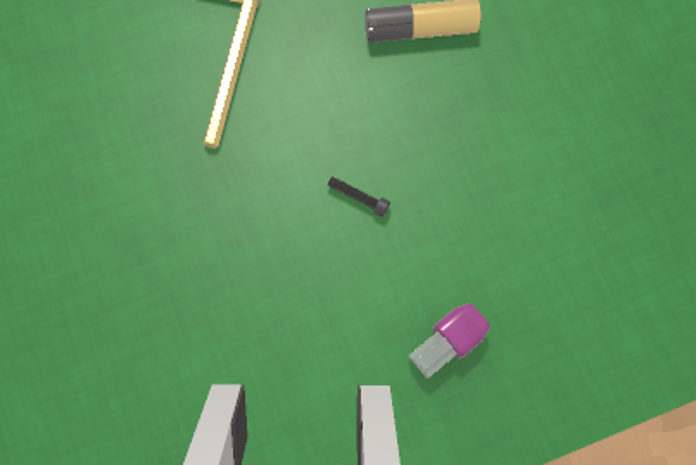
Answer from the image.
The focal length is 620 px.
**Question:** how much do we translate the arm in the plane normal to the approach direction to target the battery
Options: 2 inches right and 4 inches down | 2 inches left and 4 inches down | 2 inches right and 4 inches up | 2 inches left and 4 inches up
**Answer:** 2 inches right and 4 inches up

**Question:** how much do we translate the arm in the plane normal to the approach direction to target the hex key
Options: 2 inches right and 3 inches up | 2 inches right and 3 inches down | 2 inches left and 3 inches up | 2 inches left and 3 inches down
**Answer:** 2 inches left and 3 inches up

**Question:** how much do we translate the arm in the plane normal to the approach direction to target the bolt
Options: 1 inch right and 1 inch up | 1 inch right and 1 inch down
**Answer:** 1 inch right and 1 inch up

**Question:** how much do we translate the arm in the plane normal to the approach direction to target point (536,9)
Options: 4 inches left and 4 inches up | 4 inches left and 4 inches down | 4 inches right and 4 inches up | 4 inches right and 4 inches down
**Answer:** 4 inches right and 4 inches up

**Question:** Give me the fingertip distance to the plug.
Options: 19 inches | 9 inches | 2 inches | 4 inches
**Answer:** 4 inches

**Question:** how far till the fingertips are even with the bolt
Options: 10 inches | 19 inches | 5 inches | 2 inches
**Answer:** 5 inches

